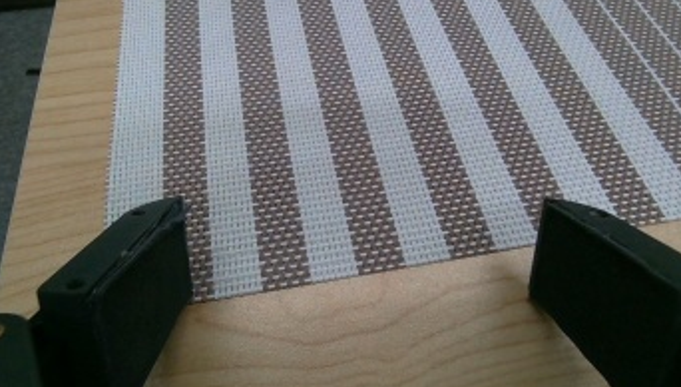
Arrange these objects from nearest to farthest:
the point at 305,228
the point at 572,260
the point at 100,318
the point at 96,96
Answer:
the point at 100,318
the point at 572,260
the point at 305,228
the point at 96,96

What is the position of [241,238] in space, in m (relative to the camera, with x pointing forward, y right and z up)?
(0.108, -0.025, -0.011)

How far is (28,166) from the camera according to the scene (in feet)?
0.384

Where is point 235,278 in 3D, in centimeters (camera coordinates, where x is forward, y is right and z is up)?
(10.3, -2.5, -2.0)

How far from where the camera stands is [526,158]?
122 millimetres

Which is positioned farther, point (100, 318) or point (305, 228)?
point (305, 228)

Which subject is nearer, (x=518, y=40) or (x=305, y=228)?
(x=305, y=228)

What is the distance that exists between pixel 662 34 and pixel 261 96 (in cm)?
13.3

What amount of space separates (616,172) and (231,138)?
0.106 m

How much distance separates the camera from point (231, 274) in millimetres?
103

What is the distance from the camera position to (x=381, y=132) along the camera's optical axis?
0.125 metres

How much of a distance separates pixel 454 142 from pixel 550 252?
47 millimetres

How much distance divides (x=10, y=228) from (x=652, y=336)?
0.139m

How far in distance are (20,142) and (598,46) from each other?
108.7 centimetres

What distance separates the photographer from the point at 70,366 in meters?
0.060

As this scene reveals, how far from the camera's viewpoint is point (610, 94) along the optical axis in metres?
0.133

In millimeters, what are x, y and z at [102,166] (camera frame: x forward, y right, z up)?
(117, -66, 8)

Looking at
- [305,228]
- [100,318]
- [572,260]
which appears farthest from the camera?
[305,228]

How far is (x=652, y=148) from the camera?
0.124 meters

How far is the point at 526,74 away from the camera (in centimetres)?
13.7

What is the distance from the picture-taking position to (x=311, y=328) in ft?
0.321

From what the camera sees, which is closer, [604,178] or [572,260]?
[572,260]

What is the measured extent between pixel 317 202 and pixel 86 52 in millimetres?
95
